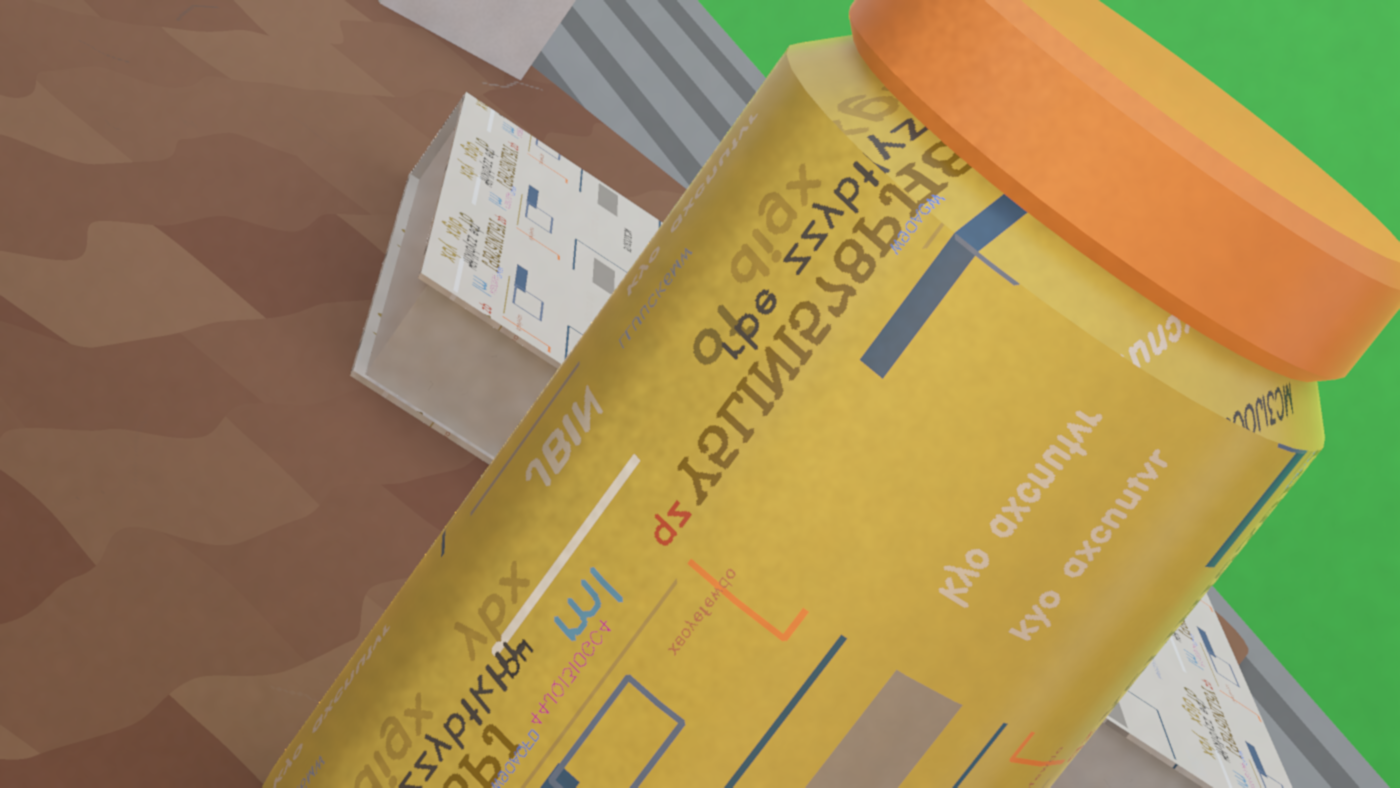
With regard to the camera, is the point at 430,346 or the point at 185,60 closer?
the point at 430,346

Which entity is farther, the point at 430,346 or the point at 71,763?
the point at 430,346

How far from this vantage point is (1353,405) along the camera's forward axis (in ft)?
11.322

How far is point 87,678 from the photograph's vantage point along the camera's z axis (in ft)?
1.145

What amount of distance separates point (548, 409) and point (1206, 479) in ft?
0.224

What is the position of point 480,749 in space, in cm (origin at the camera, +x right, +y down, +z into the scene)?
(-2.2, 3.5, 30.9)

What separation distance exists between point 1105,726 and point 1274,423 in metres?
0.216

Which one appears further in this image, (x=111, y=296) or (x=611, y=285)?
(x=611, y=285)

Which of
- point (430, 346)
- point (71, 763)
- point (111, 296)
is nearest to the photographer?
point (71, 763)

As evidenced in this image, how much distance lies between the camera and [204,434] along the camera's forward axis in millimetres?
430

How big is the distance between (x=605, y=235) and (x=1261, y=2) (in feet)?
10.201

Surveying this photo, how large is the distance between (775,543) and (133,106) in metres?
0.267

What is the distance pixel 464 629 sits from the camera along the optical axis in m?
0.314

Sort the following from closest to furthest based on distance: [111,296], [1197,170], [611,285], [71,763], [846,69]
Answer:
[1197,170]
[846,69]
[71,763]
[111,296]
[611,285]

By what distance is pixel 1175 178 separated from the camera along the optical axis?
11.23 inches

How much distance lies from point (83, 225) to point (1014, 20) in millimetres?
218

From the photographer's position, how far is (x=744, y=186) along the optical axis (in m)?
0.305

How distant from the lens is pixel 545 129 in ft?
2.310

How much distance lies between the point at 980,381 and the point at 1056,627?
0.028 metres

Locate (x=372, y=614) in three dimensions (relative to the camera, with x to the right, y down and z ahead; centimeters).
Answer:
(-4.4, 2.9, 41.3)

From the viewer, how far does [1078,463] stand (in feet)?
0.956

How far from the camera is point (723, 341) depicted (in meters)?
0.300

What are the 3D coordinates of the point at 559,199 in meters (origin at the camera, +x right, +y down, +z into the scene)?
(-0.026, -0.036, 0.571)
